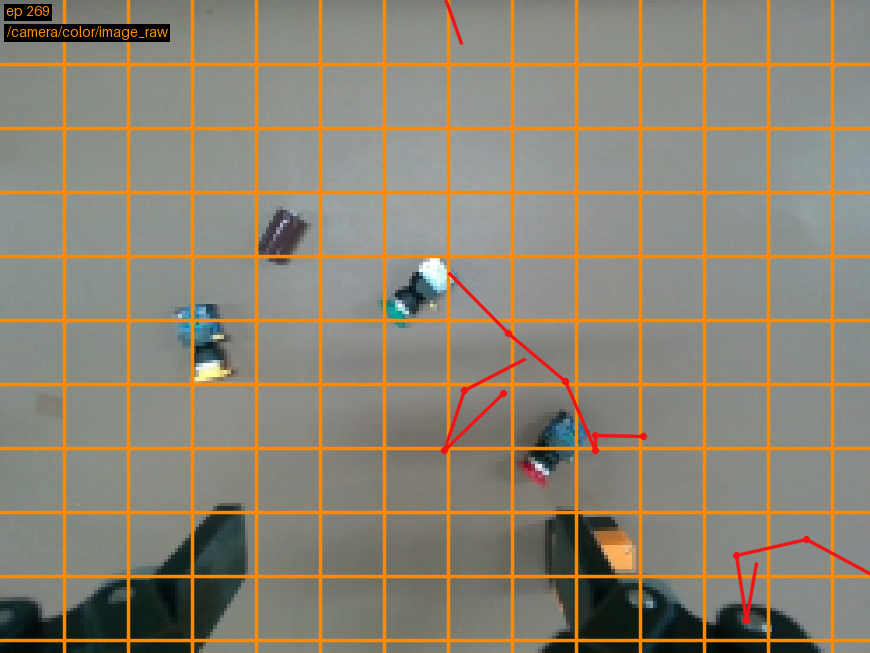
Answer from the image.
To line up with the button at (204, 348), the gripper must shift left.
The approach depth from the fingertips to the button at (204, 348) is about 382 mm.
